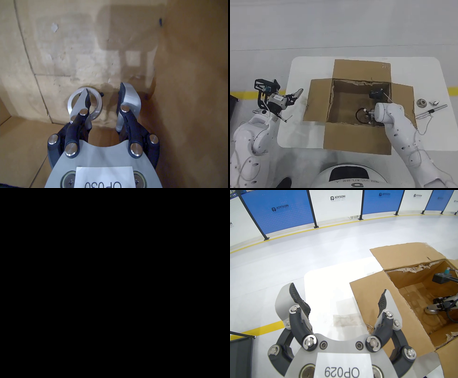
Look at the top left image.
farther target (the spot at [91, 86], the spot at [62, 32]) ... spot at [91, 86]
true distance the spot at [62, 32] to the spot at [91, 86] (centimetres) ... 30
